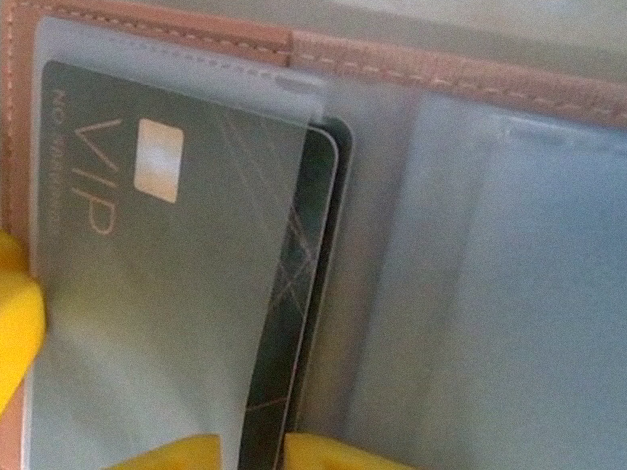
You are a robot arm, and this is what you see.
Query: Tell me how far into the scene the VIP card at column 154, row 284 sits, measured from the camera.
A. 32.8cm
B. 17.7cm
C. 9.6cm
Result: C
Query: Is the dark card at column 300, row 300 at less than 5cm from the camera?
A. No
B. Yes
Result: A
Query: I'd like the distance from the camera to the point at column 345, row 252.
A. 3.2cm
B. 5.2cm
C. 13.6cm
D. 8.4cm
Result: D
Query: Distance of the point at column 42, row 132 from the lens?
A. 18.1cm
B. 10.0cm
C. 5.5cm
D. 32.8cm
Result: B
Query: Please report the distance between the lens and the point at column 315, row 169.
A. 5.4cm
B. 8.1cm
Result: B
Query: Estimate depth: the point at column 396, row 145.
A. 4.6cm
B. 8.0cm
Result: B
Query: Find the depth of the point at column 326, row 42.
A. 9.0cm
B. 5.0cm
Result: A
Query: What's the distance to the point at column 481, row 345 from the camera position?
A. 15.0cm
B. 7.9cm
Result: B
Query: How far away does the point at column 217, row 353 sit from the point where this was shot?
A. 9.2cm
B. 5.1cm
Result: A
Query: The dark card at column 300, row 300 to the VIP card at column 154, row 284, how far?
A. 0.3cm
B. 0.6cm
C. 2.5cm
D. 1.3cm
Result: C
